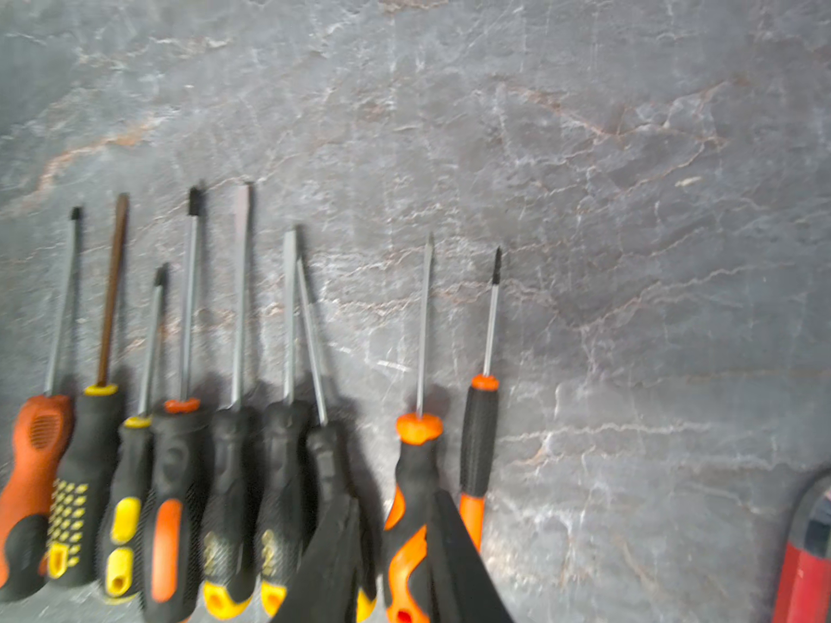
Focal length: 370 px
In the photo, the screwdrivers near (236,451) are found to the left of the gripper.
The scene depth at the screwdrivers near (236,451) is 16.6 centimeters.
